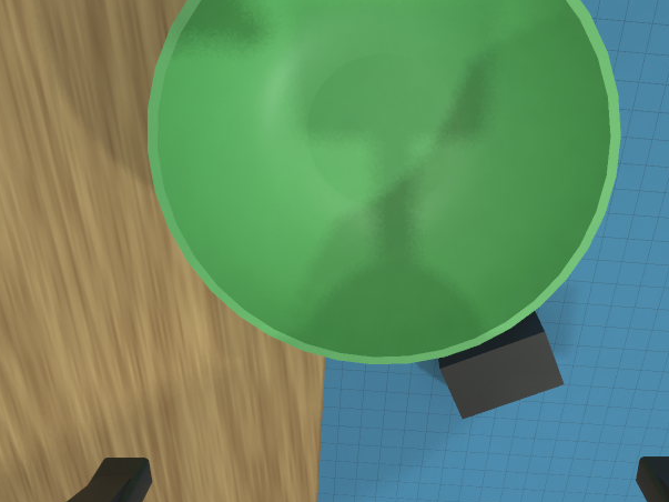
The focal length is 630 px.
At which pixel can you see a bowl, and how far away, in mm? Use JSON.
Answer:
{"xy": [383, 159], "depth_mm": 233}

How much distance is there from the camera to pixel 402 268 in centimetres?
23.8

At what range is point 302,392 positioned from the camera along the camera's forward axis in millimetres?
280

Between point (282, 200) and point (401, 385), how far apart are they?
100mm

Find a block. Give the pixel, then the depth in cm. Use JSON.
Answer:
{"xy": [502, 369], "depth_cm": 24.6}

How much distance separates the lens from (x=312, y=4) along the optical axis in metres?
0.205

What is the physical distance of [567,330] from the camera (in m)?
0.259

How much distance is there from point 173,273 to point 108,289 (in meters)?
0.029

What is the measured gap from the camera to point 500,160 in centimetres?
22.5

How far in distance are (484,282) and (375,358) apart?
0.157 ft

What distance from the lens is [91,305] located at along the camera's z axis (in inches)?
10.64

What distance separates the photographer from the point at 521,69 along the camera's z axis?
0.674ft

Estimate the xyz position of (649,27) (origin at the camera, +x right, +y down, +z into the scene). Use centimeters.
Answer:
(11.0, -7.8, 21.2)

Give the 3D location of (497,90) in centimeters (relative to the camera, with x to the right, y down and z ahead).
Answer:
(5.7, -5.6, 21.6)

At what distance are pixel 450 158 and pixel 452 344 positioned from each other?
0.069m

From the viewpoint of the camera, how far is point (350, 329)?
22.5cm
